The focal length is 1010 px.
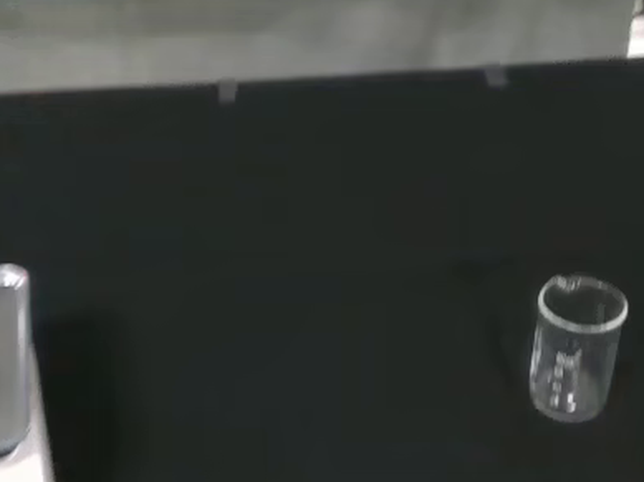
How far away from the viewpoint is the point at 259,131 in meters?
0.94

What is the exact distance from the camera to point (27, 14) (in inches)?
45.16

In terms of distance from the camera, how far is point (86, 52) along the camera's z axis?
117.6 cm

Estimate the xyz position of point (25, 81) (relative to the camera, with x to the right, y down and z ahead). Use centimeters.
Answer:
(-34.1, -18.3, 118.9)

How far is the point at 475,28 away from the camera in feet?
3.95

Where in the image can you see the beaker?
(578,348)

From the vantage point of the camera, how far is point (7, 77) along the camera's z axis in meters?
1.18

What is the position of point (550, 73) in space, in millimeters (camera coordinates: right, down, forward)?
(231, -169, 1026)

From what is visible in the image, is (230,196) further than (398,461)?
Yes

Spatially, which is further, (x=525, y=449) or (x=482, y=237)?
(x=482, y=237)

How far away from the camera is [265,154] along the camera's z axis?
2.970ft

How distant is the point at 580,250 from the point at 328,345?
0.22 meters

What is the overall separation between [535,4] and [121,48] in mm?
484

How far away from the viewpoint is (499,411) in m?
0.64

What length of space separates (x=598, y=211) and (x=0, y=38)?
703 mm

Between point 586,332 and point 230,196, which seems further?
point 230,196

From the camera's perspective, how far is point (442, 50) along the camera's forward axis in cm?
121.7

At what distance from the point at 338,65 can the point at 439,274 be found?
1.692 ft
